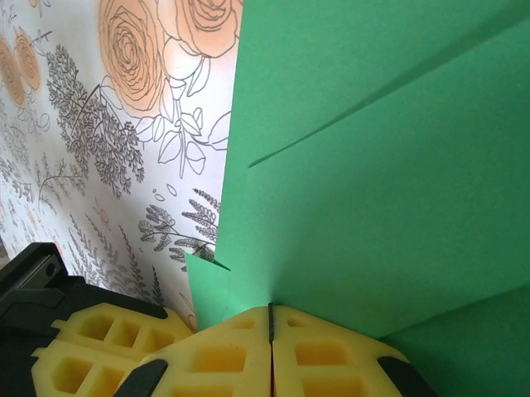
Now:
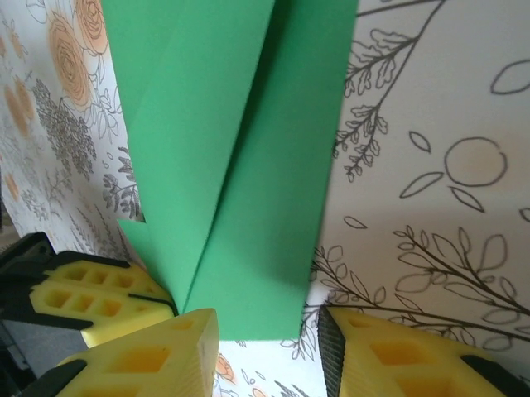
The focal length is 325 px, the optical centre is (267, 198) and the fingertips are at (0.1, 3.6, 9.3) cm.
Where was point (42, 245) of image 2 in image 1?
[51, 262]
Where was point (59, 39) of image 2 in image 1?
[120, 7]
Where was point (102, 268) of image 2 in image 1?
[131, 317]
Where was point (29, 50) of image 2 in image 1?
[53, 3]
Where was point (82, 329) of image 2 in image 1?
out of view
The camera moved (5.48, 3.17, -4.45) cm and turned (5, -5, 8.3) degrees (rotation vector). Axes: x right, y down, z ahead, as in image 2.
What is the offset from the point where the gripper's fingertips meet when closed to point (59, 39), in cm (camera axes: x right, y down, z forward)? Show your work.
In image 1: (120, 7)
Lens distortion: small
Without the rotation = (120, 7) rotated by (-5, 5, -8.3) degrees = (136, 68)
Shift in x = 136 - 59 = 77 px
Pixels from centre = 136 - 267 = -131 px
Depth = (focal length × move right - pixels from centre × move ahead) / shift = (325 × 5.48 - (-131) × (-4.45)) / 77 = (1781 - 582.95) / 77 = 1198.05 / 77 = 15.6 cm
Right of the camera ≈ -10.2 cm
Down from the camera ≈ -7.8 cm
Offset = (right, down, depth) - fingertips = (-10.2, -7.8, 15.6) - (0.1, 3.6, 9.3) = (-10.3, -11.4, 6.3) cm
Would the fingertips close on that exact spot? no
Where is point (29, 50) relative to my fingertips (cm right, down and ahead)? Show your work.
In image 1: (53, 3)
Lens distortion: small
Without the rotation = (53, 3) rotated by (-5, 5, -8.3) degrees = (78, 76)
Shift in x = 78 - 29 = 49 px
Pixels from centre = 78 - 267 = -189 px
Depth = (focal length × move right - pixels from centre × move ahead) / shift = (325 × 5.48 - (-189) × (-4.45)) / 49 = (1781 - 841.05) / 49 = 939.95 / 49 = 19.2 cm
Right of the camera ≈ -14.3 cm
Down from the camera ≈ -8.9 cm
Offset = (right, down, depth) - fingertips = (-14.3, -8.9, 19.2) - (0.1, 3.6, 9.3) = (-14.4, -12.5, 9.9) cm
Would the fingertips close on that exact spot? no
